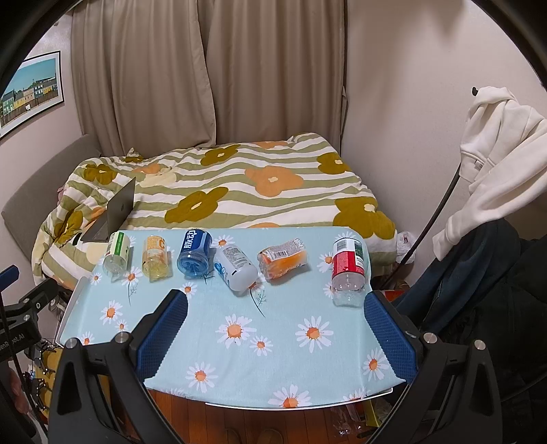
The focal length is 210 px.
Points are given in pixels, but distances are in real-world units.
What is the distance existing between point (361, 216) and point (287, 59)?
1.323 metres

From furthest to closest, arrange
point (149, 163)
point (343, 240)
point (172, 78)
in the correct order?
1. point (149, 163)
2. point (172, 78)
3. point (343, 240)

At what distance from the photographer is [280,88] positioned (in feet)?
4.244

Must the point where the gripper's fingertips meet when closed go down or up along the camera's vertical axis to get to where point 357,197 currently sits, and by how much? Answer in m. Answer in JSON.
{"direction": "up", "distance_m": 0.170}

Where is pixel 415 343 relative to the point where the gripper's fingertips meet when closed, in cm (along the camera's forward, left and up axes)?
(-6.7, -5.6, -0.8)

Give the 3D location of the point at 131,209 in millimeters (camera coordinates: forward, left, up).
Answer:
(930, 765, 125)

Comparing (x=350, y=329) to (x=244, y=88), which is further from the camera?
(x=244, y=88)

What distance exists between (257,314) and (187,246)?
0.188 m

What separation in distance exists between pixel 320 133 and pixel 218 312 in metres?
1.597

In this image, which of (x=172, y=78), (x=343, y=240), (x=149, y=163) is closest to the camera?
(x=343, y=240)

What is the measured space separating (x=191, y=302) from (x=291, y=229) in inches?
11.39

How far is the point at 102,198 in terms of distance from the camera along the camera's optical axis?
0.937 meters

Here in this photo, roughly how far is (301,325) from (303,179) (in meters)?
0.827

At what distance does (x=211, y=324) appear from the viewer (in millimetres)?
338

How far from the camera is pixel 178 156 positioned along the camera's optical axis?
4.309 feet

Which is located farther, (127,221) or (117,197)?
(127,221)

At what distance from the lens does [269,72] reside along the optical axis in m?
1.184

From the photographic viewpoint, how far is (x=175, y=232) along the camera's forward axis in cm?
51.5

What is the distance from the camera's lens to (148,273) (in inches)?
15.15

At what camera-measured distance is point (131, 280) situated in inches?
15.64

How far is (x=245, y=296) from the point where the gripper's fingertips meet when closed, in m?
0.272

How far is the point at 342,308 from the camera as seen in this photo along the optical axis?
359 millimetres

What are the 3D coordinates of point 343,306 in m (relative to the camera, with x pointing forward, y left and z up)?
(0.361, -0.129, -0.138)

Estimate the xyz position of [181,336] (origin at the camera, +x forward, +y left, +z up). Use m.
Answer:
(0.316, 0.165, -0.186)

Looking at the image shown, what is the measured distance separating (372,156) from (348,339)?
111.2 centimetres

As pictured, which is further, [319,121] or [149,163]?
[319,121]

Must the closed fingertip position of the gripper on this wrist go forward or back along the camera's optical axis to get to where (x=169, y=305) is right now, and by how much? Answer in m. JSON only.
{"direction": "back", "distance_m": 0.039}
